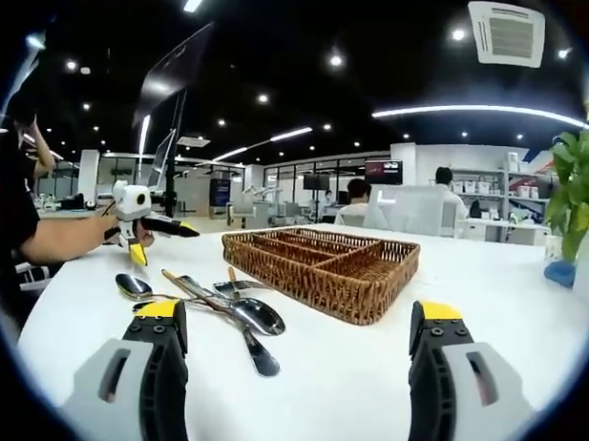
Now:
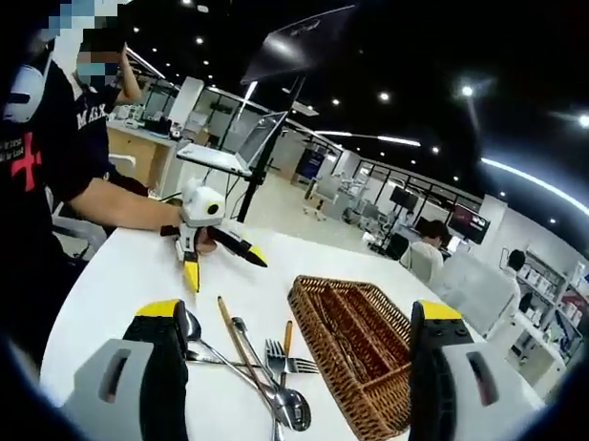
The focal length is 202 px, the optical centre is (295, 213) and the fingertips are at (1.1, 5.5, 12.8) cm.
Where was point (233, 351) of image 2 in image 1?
[184, 294]
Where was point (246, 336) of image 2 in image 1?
[193, 282]
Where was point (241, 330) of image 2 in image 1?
[188, 280]
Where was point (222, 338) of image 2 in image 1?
[172, 289]
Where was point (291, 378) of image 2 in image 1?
[244, 293]
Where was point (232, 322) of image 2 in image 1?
[178, 279]
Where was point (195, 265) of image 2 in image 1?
[139, 246]
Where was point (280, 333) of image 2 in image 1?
[225, 277]
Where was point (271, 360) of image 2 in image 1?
[220, 288]
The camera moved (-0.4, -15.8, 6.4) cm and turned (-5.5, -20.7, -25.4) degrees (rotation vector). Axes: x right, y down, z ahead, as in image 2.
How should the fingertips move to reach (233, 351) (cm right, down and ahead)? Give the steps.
In image 1: (184, 294)
Lens distortion: too large to triangulate
Depth by eye ≈ 22.8 cm
Right of the camera ≈ -8.8 cm
Down from the camera ≈ 19.6 cm
Offset = (right, down, depth) − fingertips = (-8.8, 19.6, 22.8) − (1.1, 5.5, 12.8) = (-9.9, 14.1, 10.0) cm
Would closing now pinch that exact spot? no
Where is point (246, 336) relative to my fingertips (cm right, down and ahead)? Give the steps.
In image 1: (193, 282)
Lens distortion: too large to triangulate
Depth by eye ≈ 25.1 cm
Right of the camera ≈ -7.1 cm
Down from the camera ≈ 18.0 cm
Offset = (right, down, depth) − fingertips = (-7.1, 18.0, 25.1) − (1.1, 5.5, 12.8) = (-8.2, 12.5, 12.3) cm
Would closing now pinch that exact spot? no
